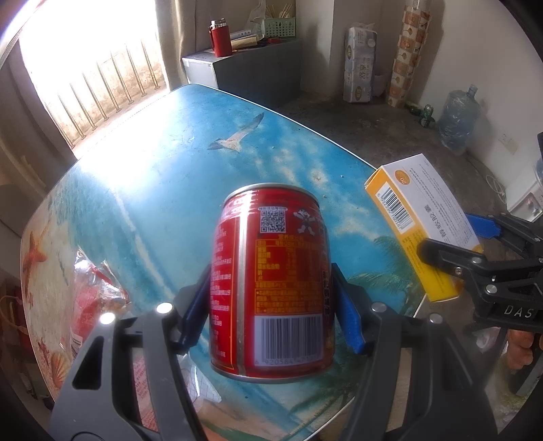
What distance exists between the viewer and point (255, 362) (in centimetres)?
6.3

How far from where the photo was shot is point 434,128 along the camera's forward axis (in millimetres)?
1054

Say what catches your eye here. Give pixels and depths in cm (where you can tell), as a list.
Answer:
- water jug [457, 119]
- blue beach-print table [163, 176]: 23.9 cm
- red drink can [271, 278]: 7.5 cm
- box [420, 224]: 11.9 cm

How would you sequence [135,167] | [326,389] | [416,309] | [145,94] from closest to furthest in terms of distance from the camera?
[326,389] → [416,309] → [135,167] → [145,94]

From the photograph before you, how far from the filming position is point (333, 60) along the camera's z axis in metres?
0.962

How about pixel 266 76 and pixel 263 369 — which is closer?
pixel 263 369

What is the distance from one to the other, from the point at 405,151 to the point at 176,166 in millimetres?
1129

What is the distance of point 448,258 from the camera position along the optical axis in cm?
9.6

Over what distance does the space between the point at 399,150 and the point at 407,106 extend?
0.609 m

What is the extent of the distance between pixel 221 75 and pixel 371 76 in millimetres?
925

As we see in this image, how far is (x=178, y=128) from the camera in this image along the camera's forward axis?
0.961 feet

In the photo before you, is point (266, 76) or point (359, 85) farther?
point (359, 85)

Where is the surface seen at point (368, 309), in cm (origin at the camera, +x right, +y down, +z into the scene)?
(3.8, 3.7, 7.1)

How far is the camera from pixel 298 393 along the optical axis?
0.395 feet

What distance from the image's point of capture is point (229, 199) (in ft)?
0.332

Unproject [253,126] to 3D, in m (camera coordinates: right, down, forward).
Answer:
(-0.030, -0.129, 0.281)

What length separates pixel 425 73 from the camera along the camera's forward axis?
929mm

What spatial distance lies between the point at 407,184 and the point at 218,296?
0.145 m
